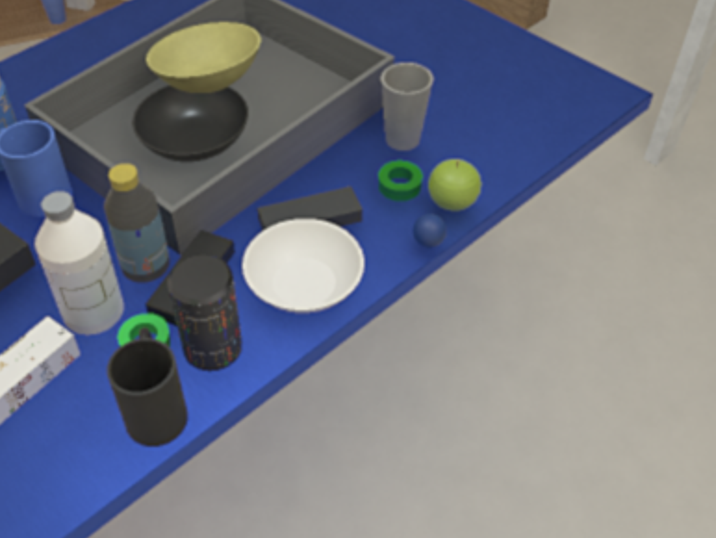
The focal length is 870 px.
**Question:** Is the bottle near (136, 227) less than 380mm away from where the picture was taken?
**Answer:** Nope.

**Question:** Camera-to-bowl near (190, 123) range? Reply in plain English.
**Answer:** 1195mm or so.

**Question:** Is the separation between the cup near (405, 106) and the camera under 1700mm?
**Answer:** Yep.

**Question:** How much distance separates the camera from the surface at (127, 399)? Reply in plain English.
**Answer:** The depth is 806mm.

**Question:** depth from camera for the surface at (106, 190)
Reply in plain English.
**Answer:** I'd estimate 1083mm.

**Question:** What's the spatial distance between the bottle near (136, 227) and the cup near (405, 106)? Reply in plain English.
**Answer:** About 381mm, straight-line.

